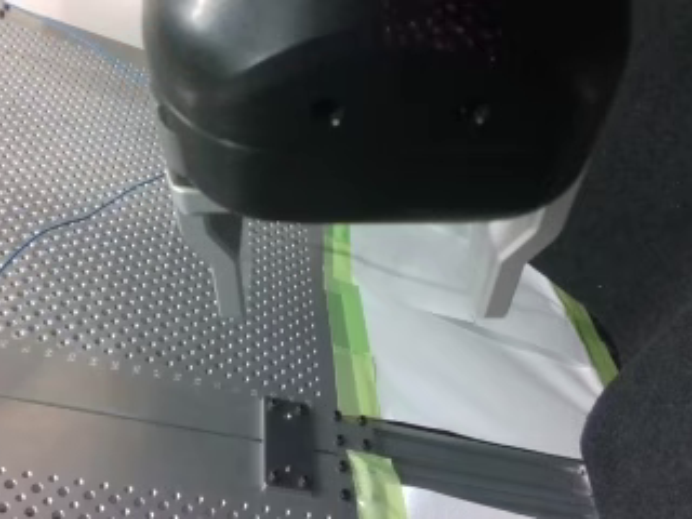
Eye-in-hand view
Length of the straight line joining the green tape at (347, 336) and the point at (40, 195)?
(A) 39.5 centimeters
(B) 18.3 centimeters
A
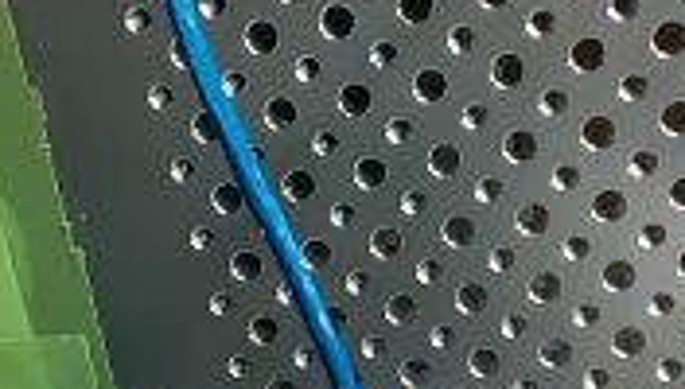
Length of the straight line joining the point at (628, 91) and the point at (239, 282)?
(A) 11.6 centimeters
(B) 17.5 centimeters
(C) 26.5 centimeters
A
